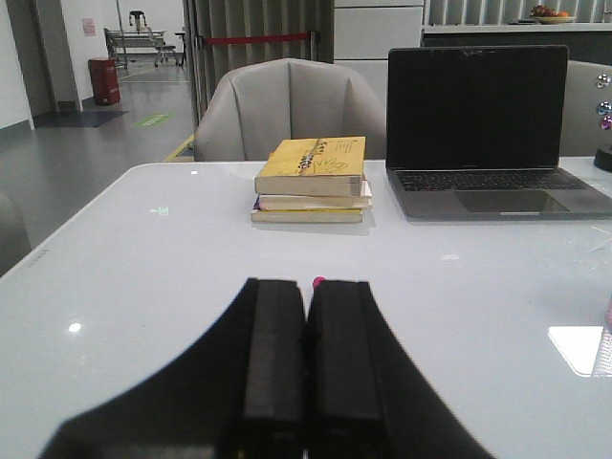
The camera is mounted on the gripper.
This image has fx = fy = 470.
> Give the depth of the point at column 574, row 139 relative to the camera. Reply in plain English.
108 centimetres from the camera.
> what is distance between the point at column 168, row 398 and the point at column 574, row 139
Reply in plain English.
~120 centimetres
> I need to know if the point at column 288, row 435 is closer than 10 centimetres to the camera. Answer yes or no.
yes
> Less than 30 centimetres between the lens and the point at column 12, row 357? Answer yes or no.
no
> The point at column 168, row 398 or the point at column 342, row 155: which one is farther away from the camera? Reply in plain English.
The point at column 342, row 155, it's more distant.
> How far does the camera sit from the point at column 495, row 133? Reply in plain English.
81 centimetres from the camera.
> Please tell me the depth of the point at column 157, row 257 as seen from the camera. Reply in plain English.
Somewhere near 56 centimetres.
